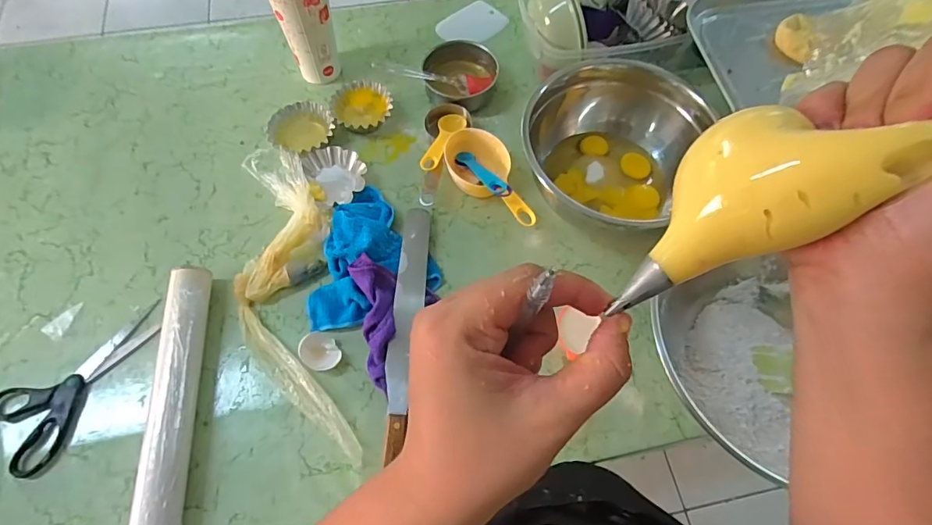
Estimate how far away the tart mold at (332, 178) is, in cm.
66.7
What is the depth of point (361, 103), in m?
0.705
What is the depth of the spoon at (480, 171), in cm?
64.3
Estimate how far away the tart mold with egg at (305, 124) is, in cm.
69.7
